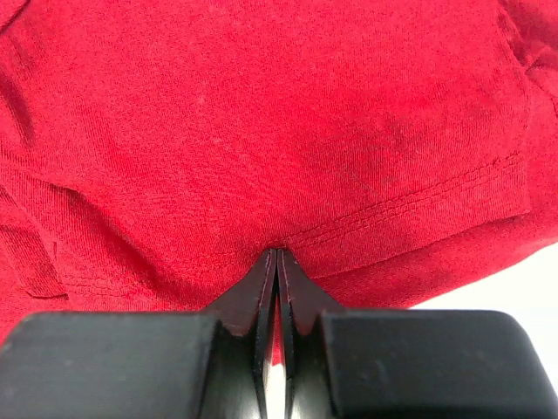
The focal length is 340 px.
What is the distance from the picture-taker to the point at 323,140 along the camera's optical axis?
5.01 inches

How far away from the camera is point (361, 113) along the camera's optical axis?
0.126 metres

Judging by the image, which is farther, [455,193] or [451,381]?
[455,193]

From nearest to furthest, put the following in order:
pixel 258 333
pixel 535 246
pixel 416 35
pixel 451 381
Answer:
pixel 451 381, pixel 258 333, pixel 416 35, pixel 535 246

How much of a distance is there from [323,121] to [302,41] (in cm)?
2.9

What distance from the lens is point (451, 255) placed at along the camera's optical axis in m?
0.142

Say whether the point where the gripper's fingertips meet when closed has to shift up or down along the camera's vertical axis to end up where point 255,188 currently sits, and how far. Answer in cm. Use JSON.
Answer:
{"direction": "up", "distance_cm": 2.8}

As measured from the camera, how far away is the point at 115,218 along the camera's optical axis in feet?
0.432

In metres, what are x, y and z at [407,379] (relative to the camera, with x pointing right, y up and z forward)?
(0.011, -0.015, 0.030)

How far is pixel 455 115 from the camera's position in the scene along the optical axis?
4.91 inches

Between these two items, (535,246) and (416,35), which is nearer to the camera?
(416,35)

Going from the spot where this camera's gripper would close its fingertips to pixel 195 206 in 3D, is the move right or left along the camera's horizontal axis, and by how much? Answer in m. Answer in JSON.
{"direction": "left", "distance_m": 0.030}

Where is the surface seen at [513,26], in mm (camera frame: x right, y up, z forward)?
(88, 67, 125)

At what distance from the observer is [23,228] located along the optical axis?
0.136 metres

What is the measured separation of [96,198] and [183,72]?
2.25 inches

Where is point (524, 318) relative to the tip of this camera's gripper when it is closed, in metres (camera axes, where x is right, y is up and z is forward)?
(0.123, -0.034, 0.020)

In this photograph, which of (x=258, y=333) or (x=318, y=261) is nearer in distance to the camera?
(x=258, y=333)

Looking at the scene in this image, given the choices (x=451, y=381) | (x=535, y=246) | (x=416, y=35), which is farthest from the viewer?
(x=535, y=246)

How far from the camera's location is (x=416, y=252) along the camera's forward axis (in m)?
0.142

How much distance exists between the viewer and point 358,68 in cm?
12.4

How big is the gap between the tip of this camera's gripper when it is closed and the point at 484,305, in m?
0.106

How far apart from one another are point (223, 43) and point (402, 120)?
7.0cm

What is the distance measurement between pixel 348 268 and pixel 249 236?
4.2 cm

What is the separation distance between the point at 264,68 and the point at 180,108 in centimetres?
3.4

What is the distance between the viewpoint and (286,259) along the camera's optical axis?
0.126 metres

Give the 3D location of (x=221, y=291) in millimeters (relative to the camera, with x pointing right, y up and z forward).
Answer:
(-22, -34, 141)

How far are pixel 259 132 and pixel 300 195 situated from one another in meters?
0.028
